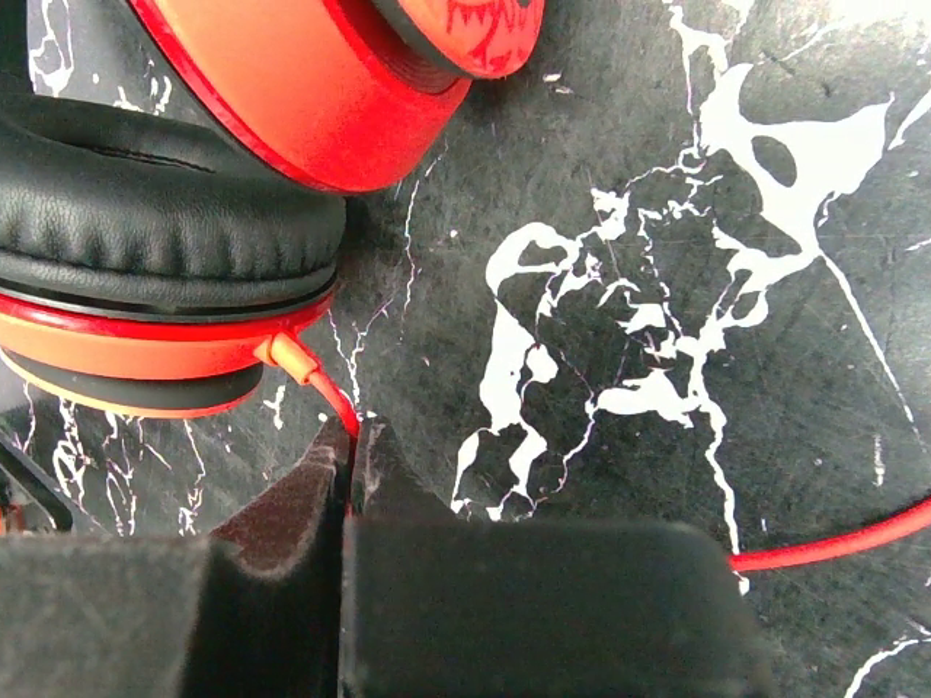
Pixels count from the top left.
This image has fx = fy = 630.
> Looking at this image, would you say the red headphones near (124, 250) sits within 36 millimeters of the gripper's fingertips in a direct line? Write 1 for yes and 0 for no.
0
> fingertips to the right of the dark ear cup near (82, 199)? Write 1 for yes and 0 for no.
1
